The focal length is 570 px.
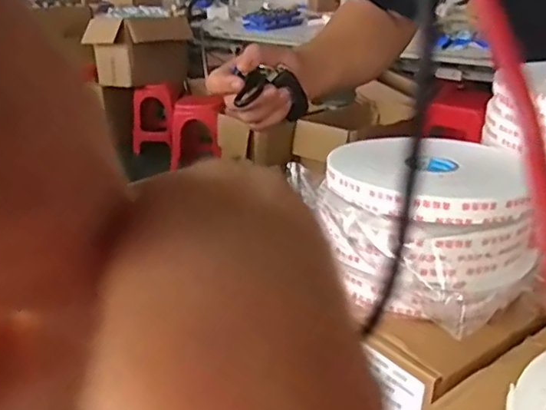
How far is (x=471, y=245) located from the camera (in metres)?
0.424

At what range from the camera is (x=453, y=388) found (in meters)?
0.403

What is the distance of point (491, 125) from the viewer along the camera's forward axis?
0.575 m

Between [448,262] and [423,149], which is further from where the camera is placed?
[423,149]

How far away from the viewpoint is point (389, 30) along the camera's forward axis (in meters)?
0.795

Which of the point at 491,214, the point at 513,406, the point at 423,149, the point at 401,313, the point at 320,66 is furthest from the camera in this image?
the point at 320,66

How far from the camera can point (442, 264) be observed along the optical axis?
427 millimetres

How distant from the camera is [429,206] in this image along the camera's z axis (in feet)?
1.371

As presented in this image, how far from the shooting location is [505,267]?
17.41 inches

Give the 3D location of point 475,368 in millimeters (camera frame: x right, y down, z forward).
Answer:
(146, 118, 421)

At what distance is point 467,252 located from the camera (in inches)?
16.77

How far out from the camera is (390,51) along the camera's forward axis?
2.666 feet

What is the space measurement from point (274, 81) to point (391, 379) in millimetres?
326

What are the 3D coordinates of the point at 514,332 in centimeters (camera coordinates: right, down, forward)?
(18.8, 9.9, 45.7)

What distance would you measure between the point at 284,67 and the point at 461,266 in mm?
300

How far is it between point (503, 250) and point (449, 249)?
0.144 ft

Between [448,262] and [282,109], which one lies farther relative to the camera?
[282,109]

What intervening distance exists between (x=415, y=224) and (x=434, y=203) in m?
0.020

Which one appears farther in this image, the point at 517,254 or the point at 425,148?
the point at 425,148

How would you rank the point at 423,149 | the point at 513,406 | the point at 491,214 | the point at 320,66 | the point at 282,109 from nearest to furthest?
the point at 513,406 → the point at 491,214 → the point at 423,149 → the point at 282,109 → the point at 320,66

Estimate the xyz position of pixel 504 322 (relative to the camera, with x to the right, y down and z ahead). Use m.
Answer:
(0.184, 0.093, 0.465)

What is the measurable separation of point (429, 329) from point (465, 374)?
4.5 cm

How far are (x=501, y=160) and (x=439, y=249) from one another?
120mm
